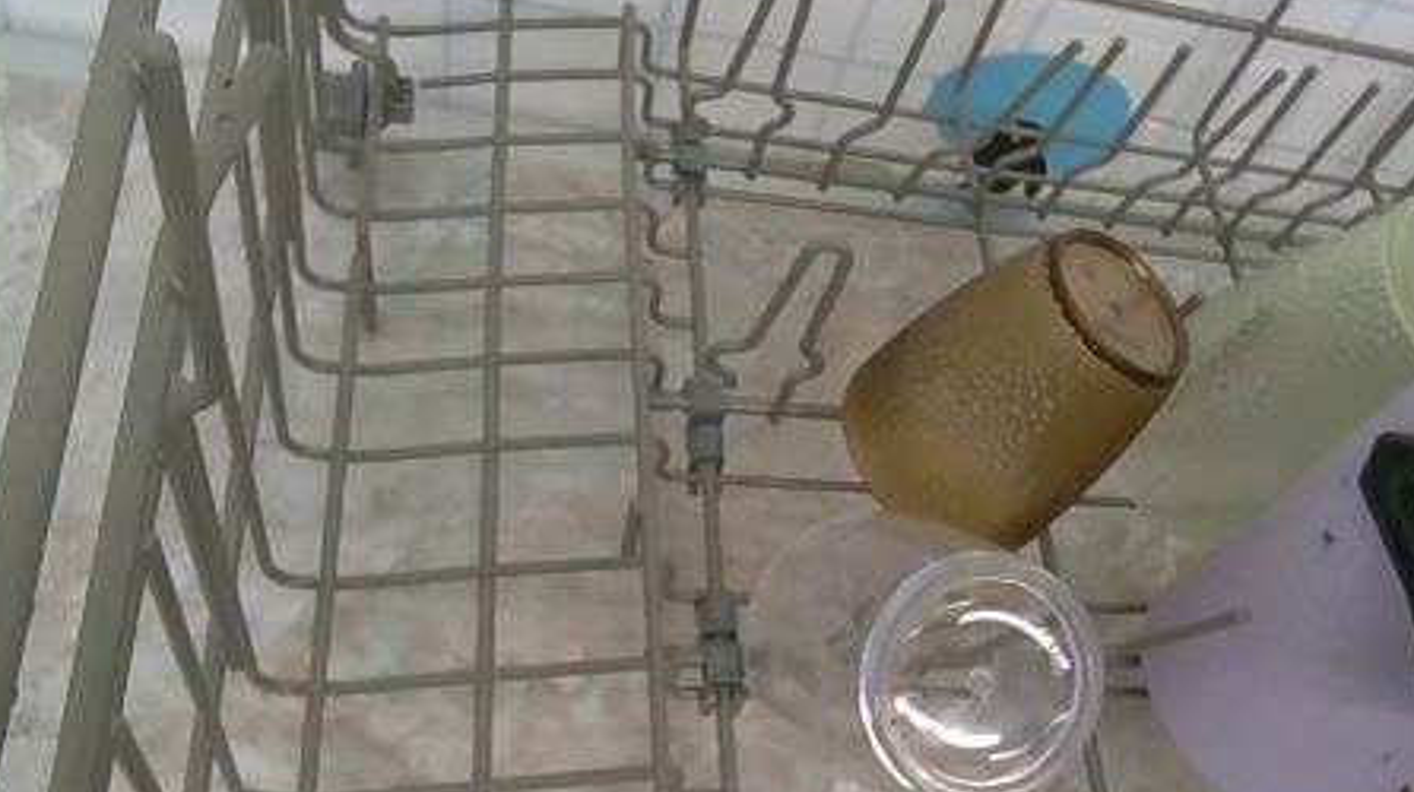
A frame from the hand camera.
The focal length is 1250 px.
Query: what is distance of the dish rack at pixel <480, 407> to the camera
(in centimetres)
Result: 40.1 centimetres.
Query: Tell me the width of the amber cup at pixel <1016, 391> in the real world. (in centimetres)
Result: 6.3 centimetres.
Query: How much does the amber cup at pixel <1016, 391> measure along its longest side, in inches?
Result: 3.8 inches.
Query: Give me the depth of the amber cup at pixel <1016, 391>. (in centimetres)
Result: 31.9 centimetres.
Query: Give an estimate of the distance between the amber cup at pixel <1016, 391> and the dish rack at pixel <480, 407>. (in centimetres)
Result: 18.2 centimetres.
